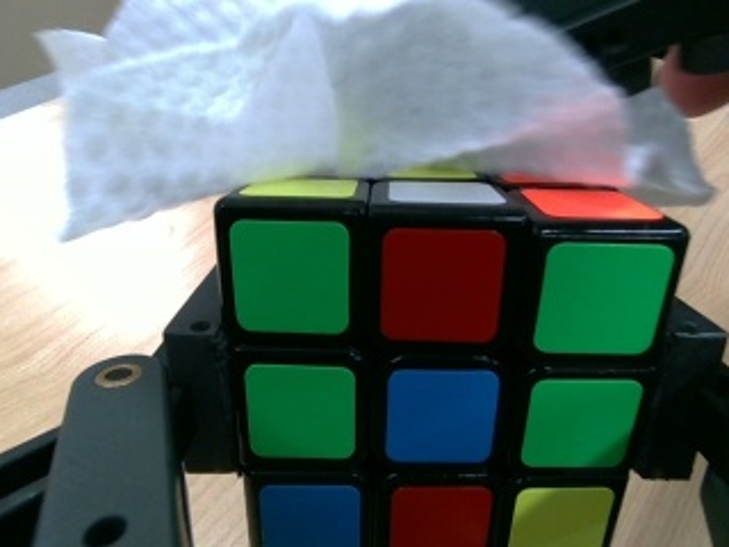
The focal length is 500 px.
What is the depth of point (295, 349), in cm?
7.1
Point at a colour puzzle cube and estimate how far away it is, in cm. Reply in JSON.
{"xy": [445, 299], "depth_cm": 6.8}
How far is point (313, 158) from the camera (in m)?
0.10
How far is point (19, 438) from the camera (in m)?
0.19
